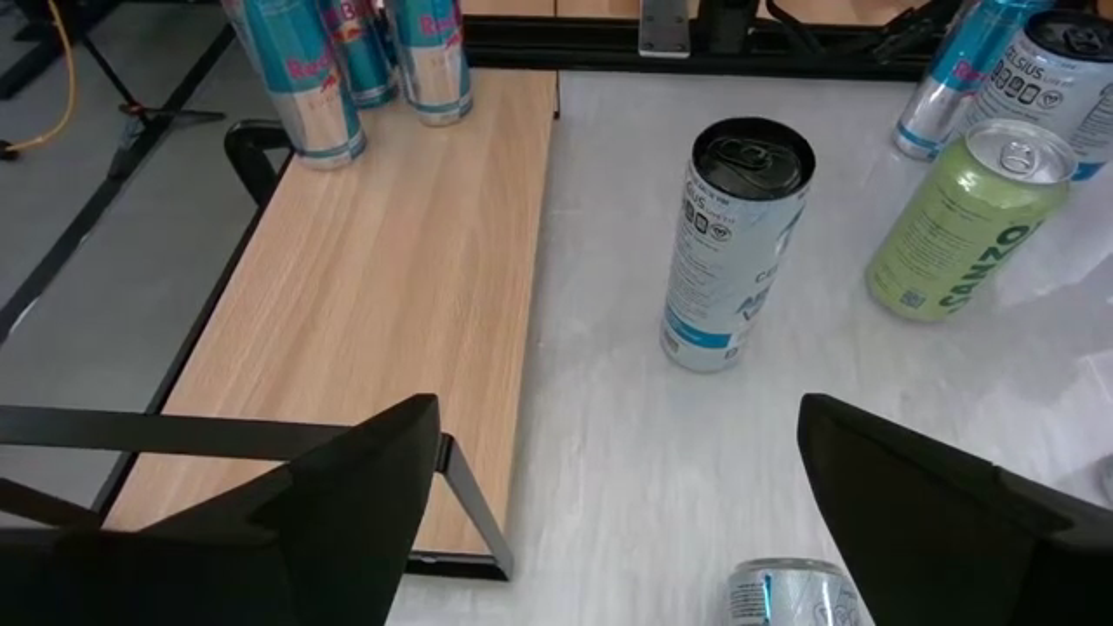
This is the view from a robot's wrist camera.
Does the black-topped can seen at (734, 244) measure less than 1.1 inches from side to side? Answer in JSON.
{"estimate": false}
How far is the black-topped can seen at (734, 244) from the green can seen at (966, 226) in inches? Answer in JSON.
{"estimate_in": 6.2}
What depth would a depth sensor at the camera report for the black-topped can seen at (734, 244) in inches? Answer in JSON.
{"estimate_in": 10.3}
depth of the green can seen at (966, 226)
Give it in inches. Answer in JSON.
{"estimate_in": 12.3}
